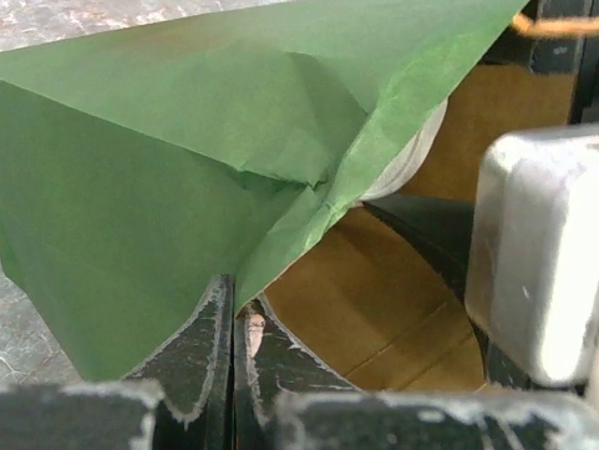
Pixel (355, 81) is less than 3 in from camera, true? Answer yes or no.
No
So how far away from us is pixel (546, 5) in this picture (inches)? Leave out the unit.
5.2
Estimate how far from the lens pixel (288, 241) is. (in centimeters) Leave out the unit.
12.4
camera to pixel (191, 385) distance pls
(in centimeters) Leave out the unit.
7.6
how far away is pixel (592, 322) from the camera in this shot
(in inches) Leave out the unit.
3.7
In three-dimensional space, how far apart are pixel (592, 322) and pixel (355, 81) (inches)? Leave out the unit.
2.7
